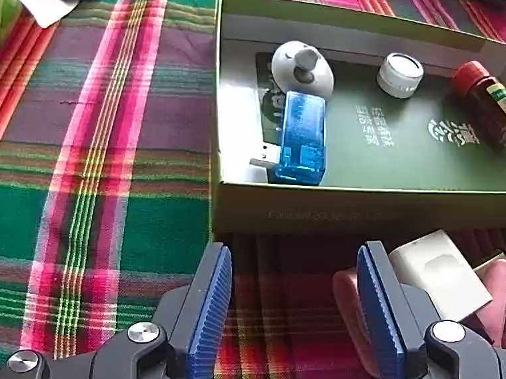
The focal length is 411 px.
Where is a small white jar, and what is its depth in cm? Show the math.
Position in the image: (400, 74)
Edge pixels: (380, 65), (418, 85)
Apparent span = √((418 - 380)² + (85 - 65)²) = 43 px
Real span ≈ 2.8 cm
Distance = focal length × real span / apparent span = 411 × 2.8 / 43 = 26.8 cm
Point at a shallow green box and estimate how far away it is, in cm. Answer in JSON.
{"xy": [392, 211], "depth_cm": 17.2}
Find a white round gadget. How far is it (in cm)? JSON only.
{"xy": [302, 67], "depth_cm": 22.6}
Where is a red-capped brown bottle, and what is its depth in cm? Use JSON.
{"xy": [488, 101], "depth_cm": 24.7}
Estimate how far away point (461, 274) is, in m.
0.15
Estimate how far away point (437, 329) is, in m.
0.08
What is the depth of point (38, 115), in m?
0.19
